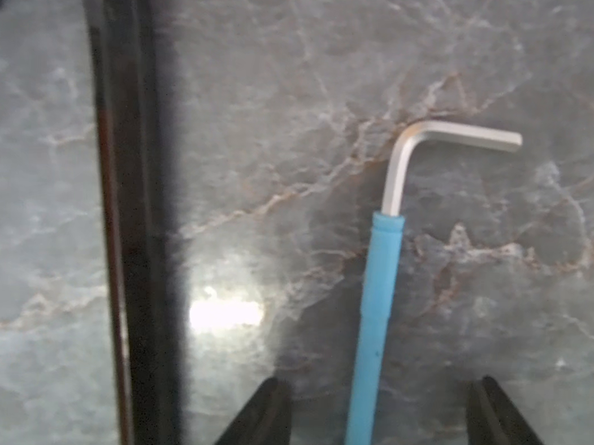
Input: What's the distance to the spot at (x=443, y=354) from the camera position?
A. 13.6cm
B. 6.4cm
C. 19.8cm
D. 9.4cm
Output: D
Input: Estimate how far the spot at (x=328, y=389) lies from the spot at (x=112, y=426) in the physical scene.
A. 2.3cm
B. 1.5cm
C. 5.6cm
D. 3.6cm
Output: C
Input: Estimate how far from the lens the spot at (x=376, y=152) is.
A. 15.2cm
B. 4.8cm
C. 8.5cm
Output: C
